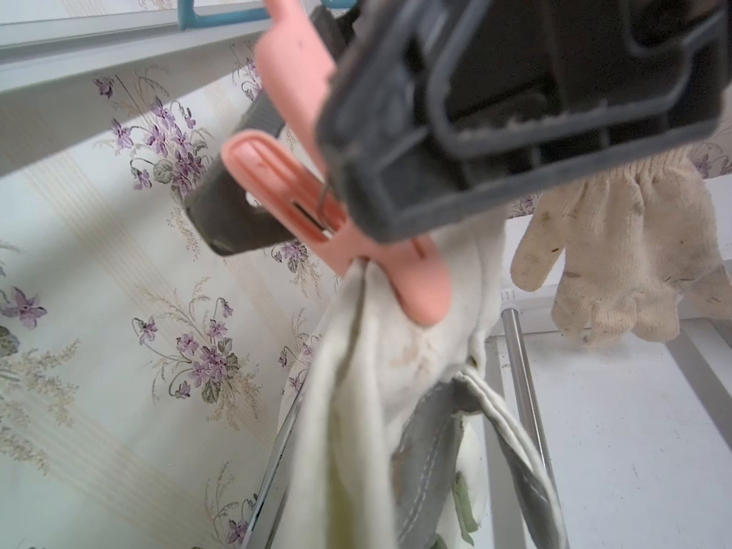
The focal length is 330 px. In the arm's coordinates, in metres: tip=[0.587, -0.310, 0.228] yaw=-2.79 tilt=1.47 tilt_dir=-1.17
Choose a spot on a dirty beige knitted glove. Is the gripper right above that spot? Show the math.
Dirty beige knitted glove: pixel (615, 255)
Where the gripper would land: below the picture
Offset right in the picture ~ 0.181 m
Offset up in the picture ~ 0.167 m
Picture right, in the arm's axes = (cos(yaw), sin(yaw)) = (cos(-2.79), sin(-2.79)) = (-0.939, -0.344)
Picture up, in the arm's axes = (-sin(yaw), cos(yaw)) = (0.344, -0.939)
Move = offset right * picture right + offset up * picture up = 0.181 * (-0.939, -0.344) + 0.167 * (0.344, -0.939) = (-0.113, -0.219) m
New position = tip + move = (0.587, -0.310) + (-0.113, -0.219) = (0.474, -0.529) m
Length of the move = sqrt((-0.113)**2 + (-0.219)**2) = 0.246 m
Lined up (within 0.02 m)? 0.246 >= 0.02, so no
